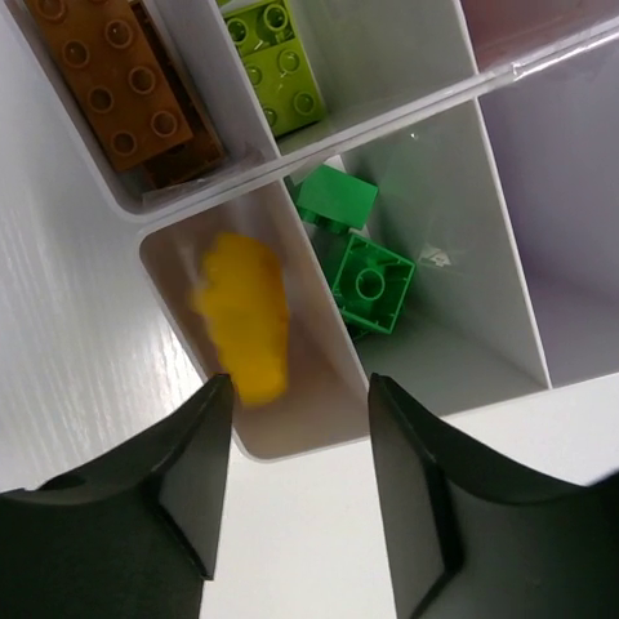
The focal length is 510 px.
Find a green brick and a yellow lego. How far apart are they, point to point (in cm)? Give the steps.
Green brick: pixel (330, 194), depth ≈ 20.4 cm
Yellow lego: pixel (241, 297), depth ≈ 16.4 cm
Offset in the image plane ≈ 5.3 cm
Depth offset = 20.4 − 16.4 = 4.0 cm
Distance = √(offset in the image plane² + depth offset²) = √(5.3² + 4.0²) = 6.6 cm
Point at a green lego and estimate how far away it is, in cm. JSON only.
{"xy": [370, 277], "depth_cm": 21.0}
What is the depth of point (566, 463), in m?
0.332
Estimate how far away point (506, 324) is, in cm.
16.2
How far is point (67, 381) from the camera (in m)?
0.226
